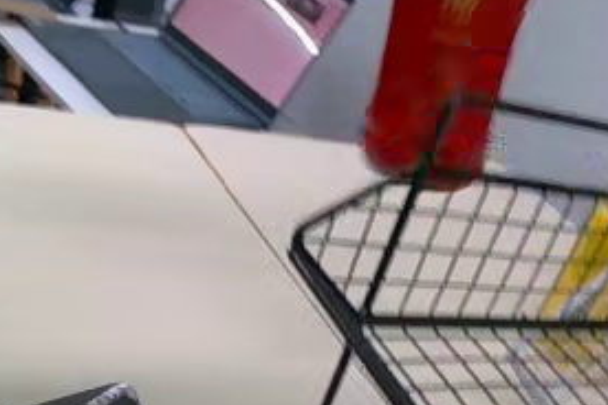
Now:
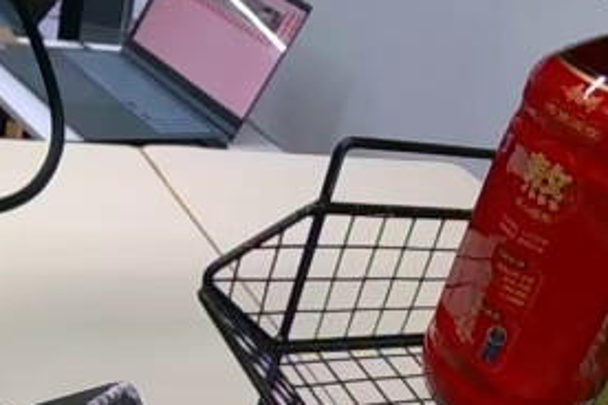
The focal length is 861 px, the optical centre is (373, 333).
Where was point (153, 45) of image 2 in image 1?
[191, 30]
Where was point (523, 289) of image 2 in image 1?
moved
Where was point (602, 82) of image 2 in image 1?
moved
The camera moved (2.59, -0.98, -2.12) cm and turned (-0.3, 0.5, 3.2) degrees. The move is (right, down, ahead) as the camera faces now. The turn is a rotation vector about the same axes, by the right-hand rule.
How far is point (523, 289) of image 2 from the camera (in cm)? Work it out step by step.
Match in image 1: it moved, so can't triangulate
Depth by eye ~ 24.8 cm
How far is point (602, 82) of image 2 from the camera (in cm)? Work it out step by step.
Match in image 1: it moved, so can't triangulate
Depth by eye ~ 22.2 cm
